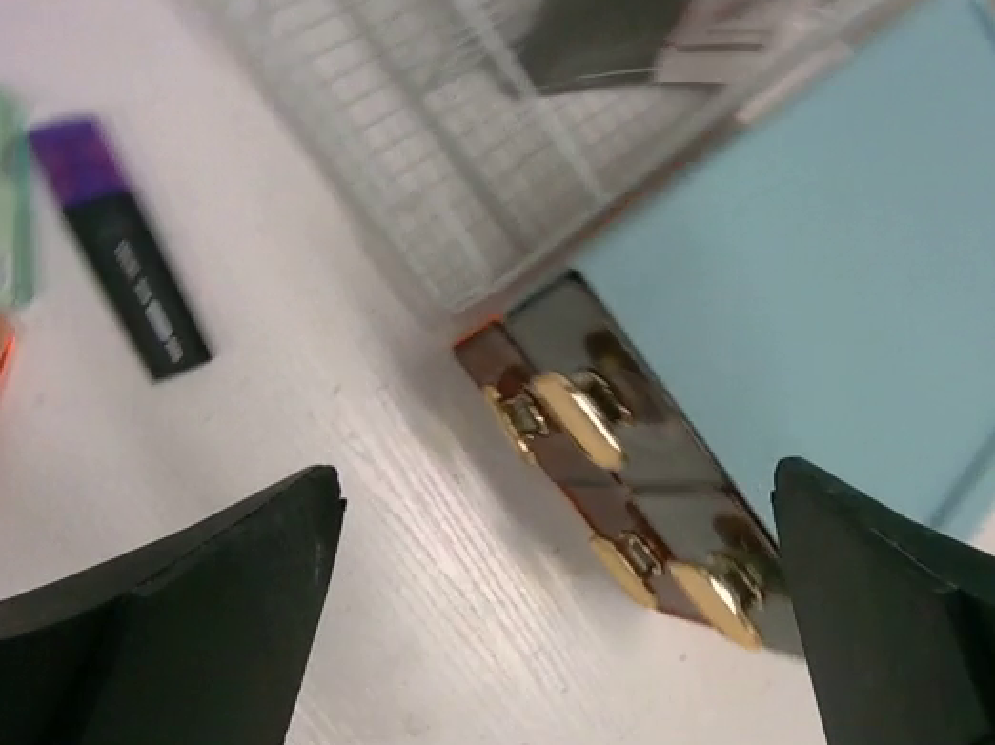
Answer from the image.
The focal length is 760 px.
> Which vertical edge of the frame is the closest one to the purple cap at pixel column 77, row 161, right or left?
left
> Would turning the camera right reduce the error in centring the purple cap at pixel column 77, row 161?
no
